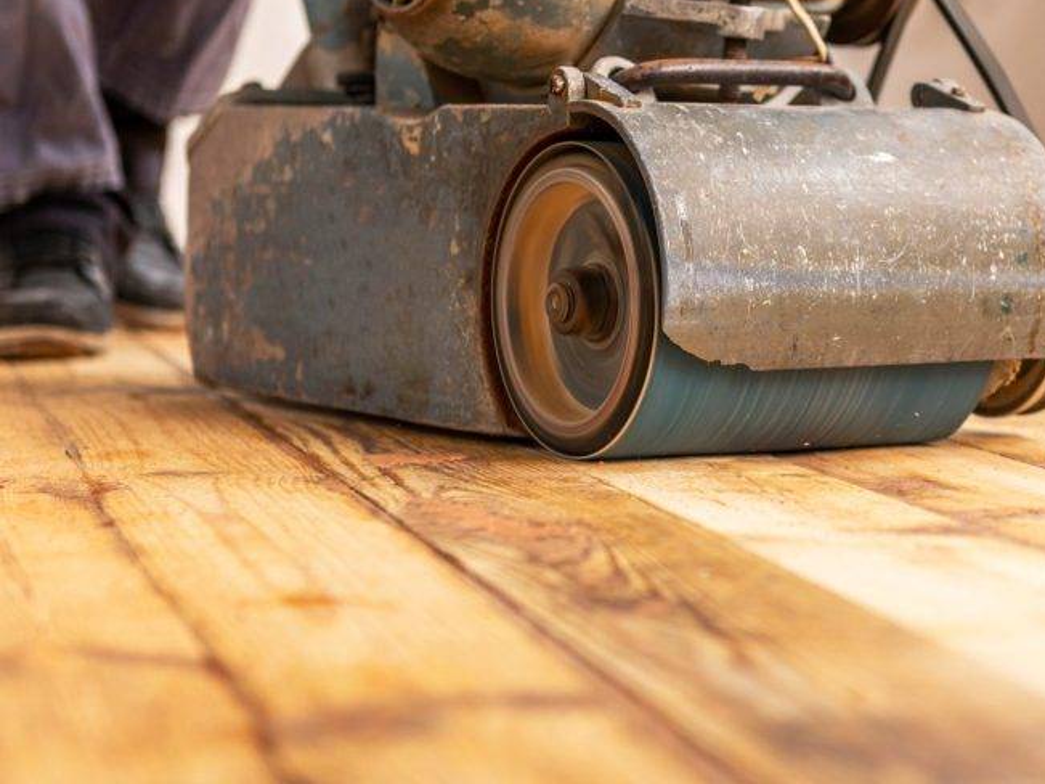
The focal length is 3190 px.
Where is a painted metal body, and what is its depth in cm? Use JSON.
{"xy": [814, 325], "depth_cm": 158.0}
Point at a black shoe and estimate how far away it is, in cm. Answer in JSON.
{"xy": [150, 270], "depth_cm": 246.6}
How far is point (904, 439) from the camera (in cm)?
169.3
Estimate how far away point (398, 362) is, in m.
1.73
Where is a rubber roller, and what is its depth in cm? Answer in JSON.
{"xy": [634, 367], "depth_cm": 157.7}
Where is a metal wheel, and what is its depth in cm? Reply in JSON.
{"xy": [573, 299], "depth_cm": 161.0}
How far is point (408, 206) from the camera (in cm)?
171.9
